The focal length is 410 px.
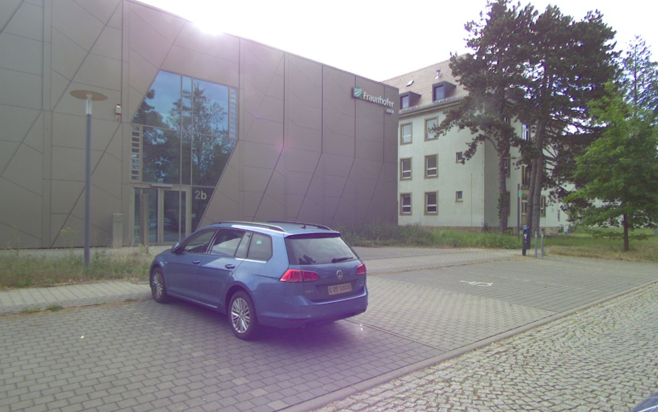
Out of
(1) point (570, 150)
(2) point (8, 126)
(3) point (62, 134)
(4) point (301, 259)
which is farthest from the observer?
(1) point (570, 150)

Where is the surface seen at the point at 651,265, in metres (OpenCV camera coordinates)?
(11.88, 2.12, 16.15)

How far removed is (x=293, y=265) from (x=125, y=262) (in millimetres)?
6686

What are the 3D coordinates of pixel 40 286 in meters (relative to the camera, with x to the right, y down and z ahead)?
(-5.78, 1.55, 7.90)

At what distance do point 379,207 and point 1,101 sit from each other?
2003 cm

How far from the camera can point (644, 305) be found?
8.21m

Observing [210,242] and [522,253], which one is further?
[522,253]

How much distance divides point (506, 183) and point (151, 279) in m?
30.3

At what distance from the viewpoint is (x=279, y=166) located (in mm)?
21769

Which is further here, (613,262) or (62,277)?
(613,262)

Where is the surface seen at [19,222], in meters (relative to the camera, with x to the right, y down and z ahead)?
(-10.95, 0.56, 13.93)

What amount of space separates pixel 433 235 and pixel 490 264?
8749 mm

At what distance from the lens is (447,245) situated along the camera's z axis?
21.8m

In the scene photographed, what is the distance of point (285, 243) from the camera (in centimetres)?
513

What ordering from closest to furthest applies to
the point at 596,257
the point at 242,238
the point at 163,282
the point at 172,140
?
1. the point at 242,238
2. the point at 163,282
3. the point at 596,257
4. the point at 172,140

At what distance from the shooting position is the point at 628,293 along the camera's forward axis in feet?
32.8

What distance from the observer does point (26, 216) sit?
14071 millimetres

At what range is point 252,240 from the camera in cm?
563

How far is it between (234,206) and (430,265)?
10.2m

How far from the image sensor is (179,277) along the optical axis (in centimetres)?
656

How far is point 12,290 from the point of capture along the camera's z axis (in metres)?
7.45

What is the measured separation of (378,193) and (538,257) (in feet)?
36.3

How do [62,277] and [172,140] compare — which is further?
[172,140]
